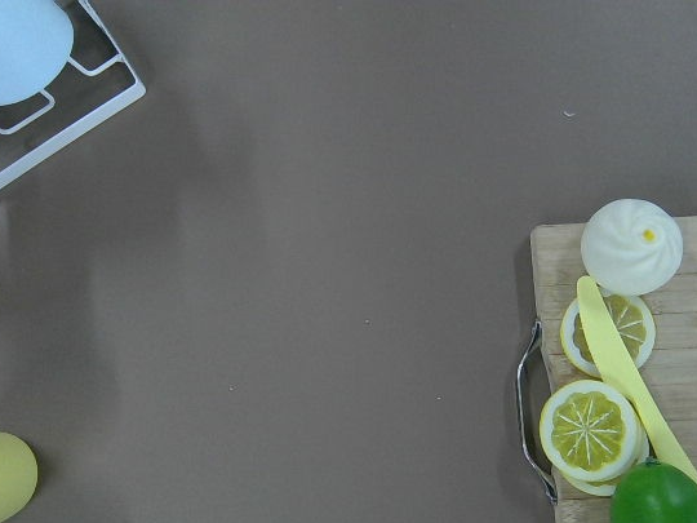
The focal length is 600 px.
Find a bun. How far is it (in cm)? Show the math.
Position in the image: (631, 244)
Endpoints: (632, 199), (632, 296)
Size in pixels = 296 - 199 = 97 px
Real size ≈ 5.8 cm
Depth = focal length × real size / size in pixels = 600 × 5.8 / 97 = 35.9 cm
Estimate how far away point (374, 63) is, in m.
0.428
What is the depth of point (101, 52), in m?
0.431
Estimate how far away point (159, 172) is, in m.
0.424
